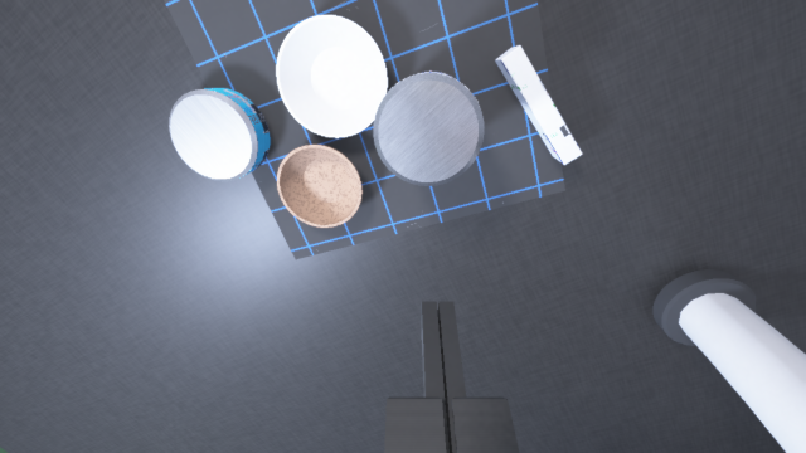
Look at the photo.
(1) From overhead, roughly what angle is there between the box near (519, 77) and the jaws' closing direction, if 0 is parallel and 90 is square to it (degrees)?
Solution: 53
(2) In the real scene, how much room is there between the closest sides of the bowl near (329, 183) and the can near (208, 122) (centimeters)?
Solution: 2.2
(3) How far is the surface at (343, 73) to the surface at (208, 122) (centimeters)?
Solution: 13.0
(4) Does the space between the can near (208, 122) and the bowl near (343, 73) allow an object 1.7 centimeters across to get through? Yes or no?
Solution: yes
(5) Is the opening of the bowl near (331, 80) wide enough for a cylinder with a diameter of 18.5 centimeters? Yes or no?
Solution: no
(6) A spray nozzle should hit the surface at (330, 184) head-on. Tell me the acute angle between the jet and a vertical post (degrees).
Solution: 0
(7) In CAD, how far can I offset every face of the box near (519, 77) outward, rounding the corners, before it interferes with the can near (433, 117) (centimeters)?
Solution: 3.4
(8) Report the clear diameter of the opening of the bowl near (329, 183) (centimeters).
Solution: 7.9
